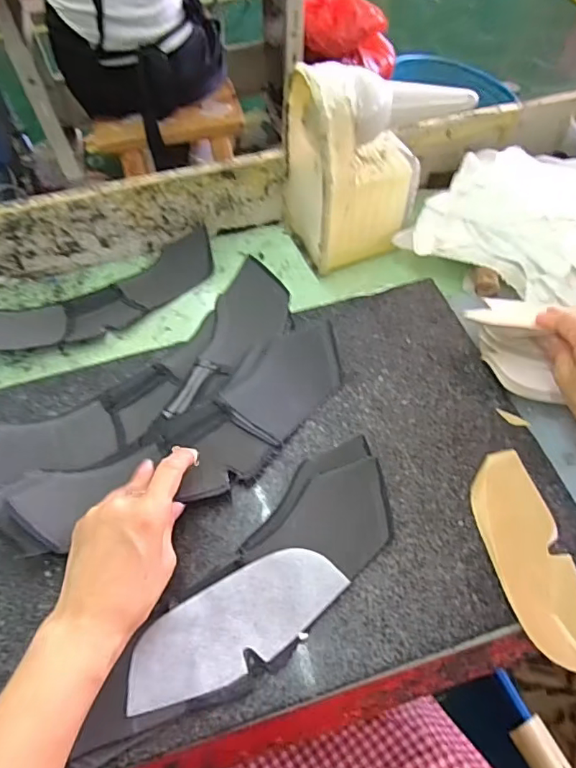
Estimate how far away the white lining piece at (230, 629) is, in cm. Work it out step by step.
Opposite edges: (125, 711), (348, 579)
Real span ≈ 18.4 cm
Span in pixels = √((348 - 125)² + (711 - 579)²) = 259 px
Focal length ≈ 510 px
Distance from the camera = focal length × real span / span in pixels = 510 × 18.4 / 259 = 36.2 cm
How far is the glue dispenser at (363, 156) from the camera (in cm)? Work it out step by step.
Opposite edges: (330, 61), (330, 272)
Real span ≈ 23.2 cm
Span in pixels = 272 - 61 = 211 px
Distance from the camera = focal length × real span / span in pixels = 510 × 23.2 / 211 = 56.1 cm
